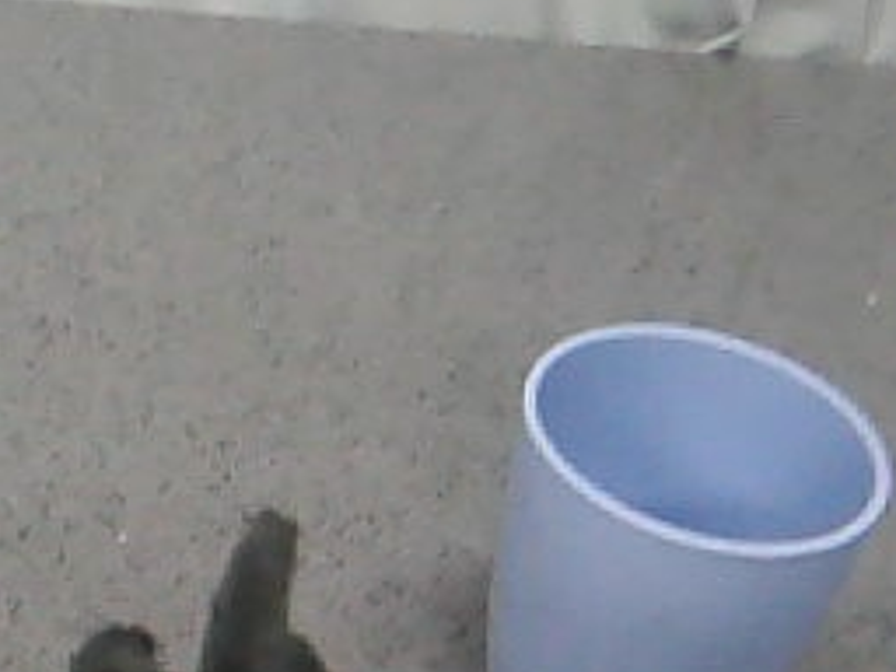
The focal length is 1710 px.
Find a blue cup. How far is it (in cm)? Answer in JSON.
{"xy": [698, 484], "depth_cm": 42.4}
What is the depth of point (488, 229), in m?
0.634
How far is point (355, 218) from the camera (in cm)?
63.0
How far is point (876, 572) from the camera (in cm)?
50.3
